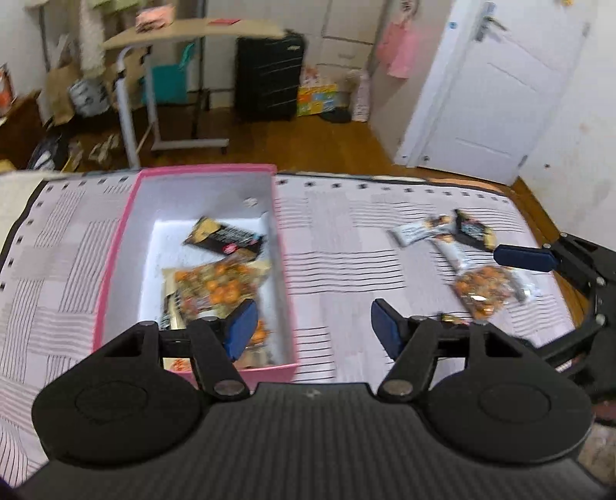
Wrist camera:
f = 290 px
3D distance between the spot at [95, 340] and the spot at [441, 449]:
11.8 inches
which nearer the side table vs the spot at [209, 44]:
The side table
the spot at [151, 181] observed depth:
14.9 inches
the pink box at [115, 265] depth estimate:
11.0 inches
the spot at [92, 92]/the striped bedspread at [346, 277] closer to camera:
The striped bedspread at [346, 277]
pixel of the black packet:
[227, 240]
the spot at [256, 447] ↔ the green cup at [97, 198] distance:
Green cup not visible
